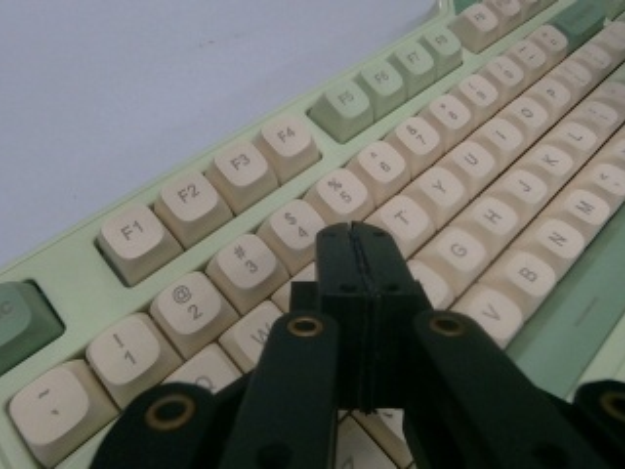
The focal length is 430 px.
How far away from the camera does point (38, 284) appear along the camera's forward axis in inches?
4.54

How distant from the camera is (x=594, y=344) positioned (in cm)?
12.1

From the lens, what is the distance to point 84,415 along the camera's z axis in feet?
0.312

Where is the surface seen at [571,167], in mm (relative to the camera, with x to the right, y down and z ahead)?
(93, -24, 153)

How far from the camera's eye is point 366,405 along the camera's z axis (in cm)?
7.7

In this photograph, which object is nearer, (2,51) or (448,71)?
(448,71)

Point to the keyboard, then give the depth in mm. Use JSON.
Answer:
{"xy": [438, 165], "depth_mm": 151}

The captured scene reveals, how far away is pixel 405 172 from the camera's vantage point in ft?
0.472

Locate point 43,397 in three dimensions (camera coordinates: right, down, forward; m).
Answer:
(-0.061, 0.037, 0.095)

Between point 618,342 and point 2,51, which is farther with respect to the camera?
point 2,51

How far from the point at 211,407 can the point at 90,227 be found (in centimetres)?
8.9

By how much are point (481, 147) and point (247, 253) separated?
0.318 feet

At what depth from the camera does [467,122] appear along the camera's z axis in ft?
0.515

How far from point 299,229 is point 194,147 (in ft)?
0.279

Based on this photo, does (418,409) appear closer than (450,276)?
Yes

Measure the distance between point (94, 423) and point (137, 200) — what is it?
6.5cm

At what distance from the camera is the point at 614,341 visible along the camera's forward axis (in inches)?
4.93

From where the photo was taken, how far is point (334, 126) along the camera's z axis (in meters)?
0.152
